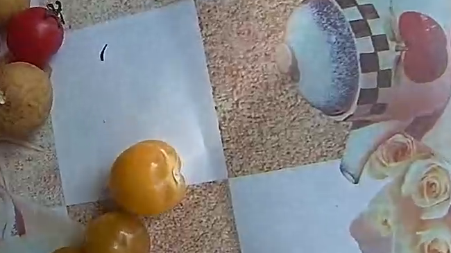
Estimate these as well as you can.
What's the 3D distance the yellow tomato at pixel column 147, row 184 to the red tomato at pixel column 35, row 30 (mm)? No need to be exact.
69 mm
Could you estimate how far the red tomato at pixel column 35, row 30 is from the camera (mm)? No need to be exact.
142 mm
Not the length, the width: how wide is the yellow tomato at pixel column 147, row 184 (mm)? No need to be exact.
23 mm
